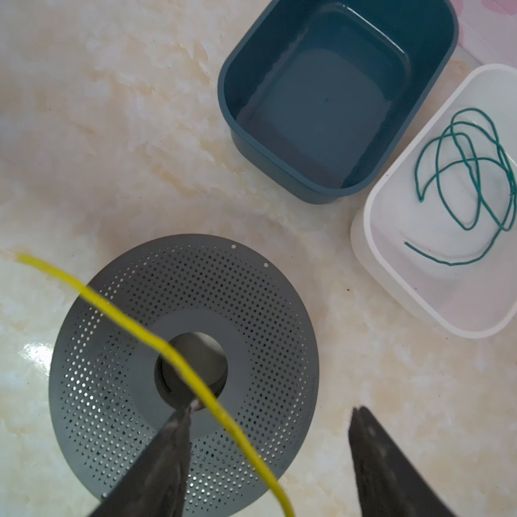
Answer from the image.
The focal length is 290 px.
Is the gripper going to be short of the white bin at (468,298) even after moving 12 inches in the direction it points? no
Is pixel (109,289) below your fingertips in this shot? No.
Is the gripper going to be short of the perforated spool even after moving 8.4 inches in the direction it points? no
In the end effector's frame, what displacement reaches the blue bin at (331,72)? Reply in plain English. In the end effector's own frame, reaching the blue bin at (331,72) takes a move of 3.0 inches right, 4.7 inches up and 12.9 inches forward.
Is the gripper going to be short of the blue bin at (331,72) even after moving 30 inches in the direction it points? no
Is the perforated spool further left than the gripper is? yes
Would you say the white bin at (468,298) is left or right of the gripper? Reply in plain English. Relative to the end effector, the white bin at (468,298) falls on the right.
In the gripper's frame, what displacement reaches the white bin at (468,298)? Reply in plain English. Measured from the fingertips in the end effector's frame, the white bin at (468,298) lies 8.4 inches right, 3.3 inches down and 7.5 inches forward.
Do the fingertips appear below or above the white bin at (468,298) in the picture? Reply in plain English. In the picture, the fingertips are below the white bin at (468,298).
